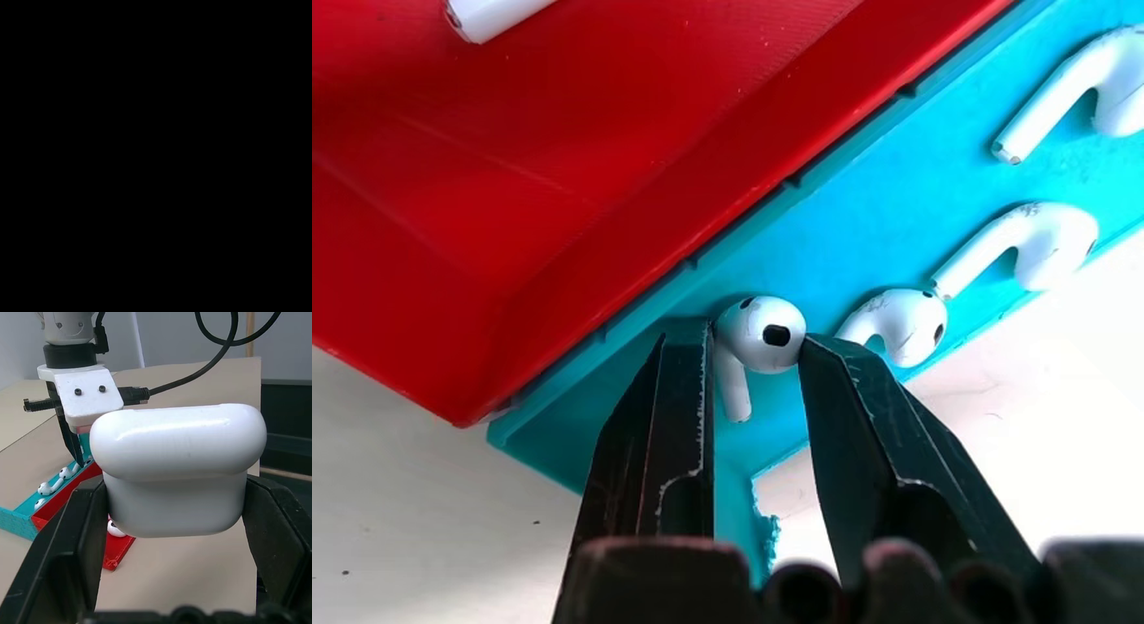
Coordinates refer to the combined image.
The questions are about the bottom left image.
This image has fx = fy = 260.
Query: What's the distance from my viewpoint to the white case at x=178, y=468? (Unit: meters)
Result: It's about 0.074 m away.
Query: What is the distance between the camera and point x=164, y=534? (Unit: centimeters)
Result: Around 9.2 cm.
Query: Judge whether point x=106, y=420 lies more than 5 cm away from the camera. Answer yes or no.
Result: Yes.
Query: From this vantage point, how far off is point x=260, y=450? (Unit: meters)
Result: About 0.075 m from the camera.
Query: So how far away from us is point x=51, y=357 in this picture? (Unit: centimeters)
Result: Roughly 23.0 cm from the viewpoint.
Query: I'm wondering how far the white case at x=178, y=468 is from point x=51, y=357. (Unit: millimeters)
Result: I'd say 213 mm.
